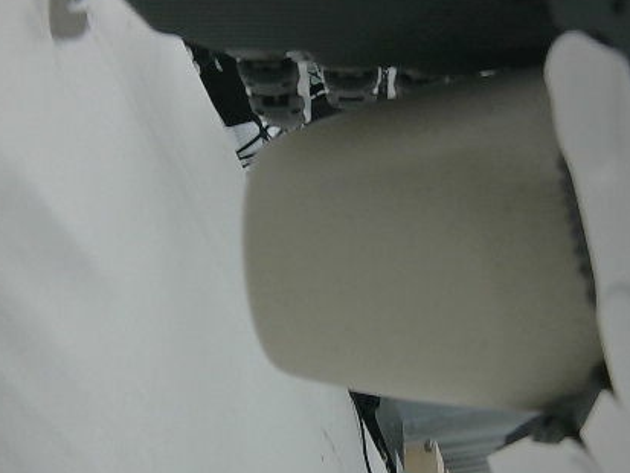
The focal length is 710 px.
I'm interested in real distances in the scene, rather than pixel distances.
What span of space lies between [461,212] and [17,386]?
0.283 meters

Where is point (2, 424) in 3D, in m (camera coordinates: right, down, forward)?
(-0.136, 0.082, 0.312)

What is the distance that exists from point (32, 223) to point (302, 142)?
0.279 meters

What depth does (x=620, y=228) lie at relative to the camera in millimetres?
77

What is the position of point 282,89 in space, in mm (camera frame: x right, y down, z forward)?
(-7, -32, 152)

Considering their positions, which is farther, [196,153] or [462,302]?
[196,153]

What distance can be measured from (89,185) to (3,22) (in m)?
0.098

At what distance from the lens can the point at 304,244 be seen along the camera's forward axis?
114mm

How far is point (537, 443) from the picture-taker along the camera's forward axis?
0.104 m

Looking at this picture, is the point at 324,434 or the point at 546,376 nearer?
the point at 546,376

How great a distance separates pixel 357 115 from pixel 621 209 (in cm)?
5.1

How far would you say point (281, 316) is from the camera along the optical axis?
0.120 meters

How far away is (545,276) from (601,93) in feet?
0.108

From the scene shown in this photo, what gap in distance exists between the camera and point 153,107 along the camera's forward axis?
53.0 centimetres

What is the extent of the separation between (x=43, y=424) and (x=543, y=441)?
29.1 centimetres

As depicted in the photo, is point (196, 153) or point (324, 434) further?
point (324, 434)

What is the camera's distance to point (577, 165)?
0.080 metres

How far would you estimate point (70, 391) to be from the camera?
0.364 meters

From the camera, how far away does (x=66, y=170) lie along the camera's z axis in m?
0.401

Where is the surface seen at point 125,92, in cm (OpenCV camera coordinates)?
(-12.9, -9.9, 49.0)

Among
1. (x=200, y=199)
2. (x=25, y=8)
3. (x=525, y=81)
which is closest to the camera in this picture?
(x=525, y=81)

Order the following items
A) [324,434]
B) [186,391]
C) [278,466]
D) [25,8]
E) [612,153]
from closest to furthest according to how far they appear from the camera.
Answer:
1. [612,153]
2. [25,8]
3. [186,391]
4. [278,466]
5. [324,434]

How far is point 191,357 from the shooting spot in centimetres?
51.0
